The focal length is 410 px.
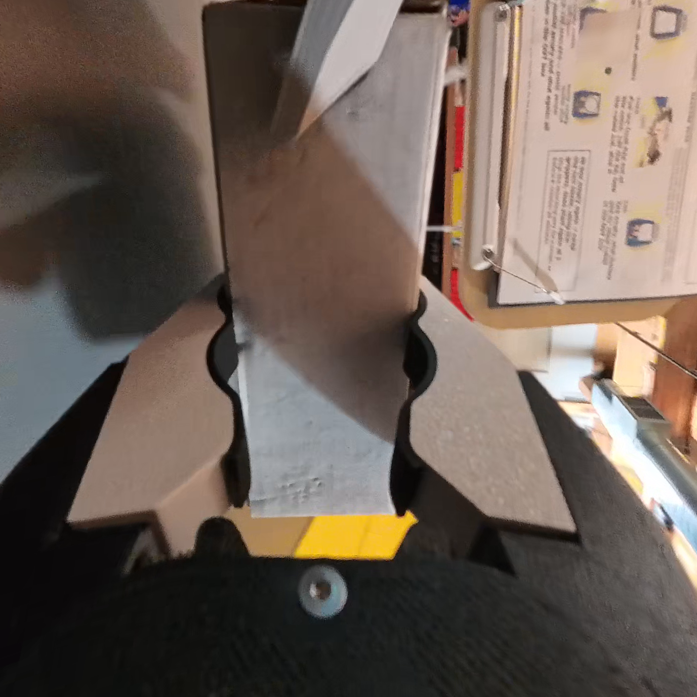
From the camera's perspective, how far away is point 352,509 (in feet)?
0.496

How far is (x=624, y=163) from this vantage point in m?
0.369

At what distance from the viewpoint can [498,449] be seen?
7.6cm

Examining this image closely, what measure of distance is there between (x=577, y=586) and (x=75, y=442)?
0.267 ft

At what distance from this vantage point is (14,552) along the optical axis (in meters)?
0.058

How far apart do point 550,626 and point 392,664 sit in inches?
0.75

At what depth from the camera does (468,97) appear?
0.339m

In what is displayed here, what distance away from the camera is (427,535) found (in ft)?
0.209

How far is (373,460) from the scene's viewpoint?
0.141m

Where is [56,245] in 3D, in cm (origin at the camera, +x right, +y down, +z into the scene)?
(-9.3, -3.3, 12.0)

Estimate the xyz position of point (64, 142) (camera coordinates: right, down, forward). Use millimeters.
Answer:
(-91, -66, 119)

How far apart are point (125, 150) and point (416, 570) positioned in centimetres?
16.3

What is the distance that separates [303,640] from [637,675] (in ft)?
0.124

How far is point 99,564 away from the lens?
0.057 meters

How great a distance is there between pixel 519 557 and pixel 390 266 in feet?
0.229

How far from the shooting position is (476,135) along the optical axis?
1.114ft

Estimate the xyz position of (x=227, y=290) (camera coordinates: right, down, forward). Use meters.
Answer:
(-0.036, -0.018, 0.114)
